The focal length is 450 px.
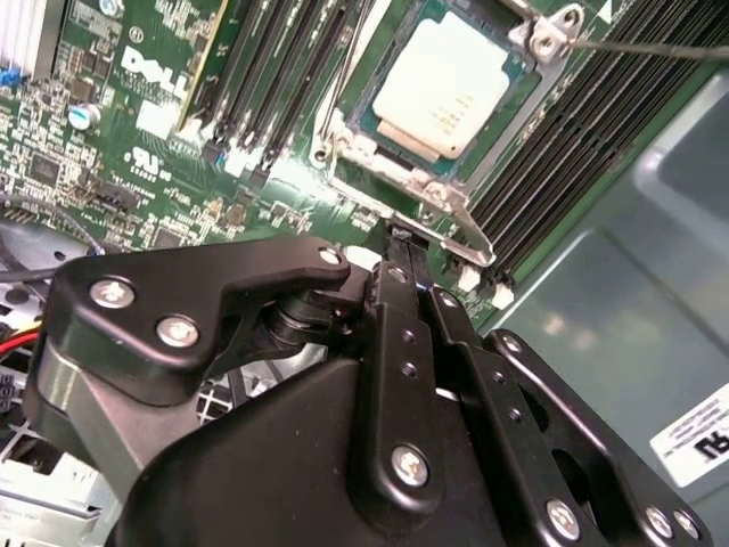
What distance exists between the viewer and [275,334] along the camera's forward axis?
0.355ft

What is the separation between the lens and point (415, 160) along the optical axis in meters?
0.190

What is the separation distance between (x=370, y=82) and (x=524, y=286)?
12.4 centimetres

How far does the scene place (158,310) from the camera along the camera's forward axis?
7.1 centimetres

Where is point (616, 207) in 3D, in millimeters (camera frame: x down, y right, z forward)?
(-28, 111, 195)

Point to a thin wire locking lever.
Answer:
[650,46]

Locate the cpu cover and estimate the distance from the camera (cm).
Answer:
[368, 155], 18.8 cm

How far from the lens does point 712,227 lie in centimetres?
15.4

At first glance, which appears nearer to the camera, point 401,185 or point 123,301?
point 123,301

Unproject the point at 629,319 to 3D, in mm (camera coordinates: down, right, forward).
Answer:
(18, 99, 166)

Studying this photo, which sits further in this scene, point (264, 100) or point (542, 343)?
point (542, 343)

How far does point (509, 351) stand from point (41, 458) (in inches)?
8.04

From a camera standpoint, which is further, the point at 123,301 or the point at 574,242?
the point at 574,242

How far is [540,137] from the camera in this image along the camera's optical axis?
18.9 centimetres

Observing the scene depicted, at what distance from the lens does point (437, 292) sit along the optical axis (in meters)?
0.137

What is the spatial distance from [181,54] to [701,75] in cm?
20.4

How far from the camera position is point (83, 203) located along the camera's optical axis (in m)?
0.204

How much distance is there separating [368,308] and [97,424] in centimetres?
6.2

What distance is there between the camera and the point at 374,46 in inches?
6.69
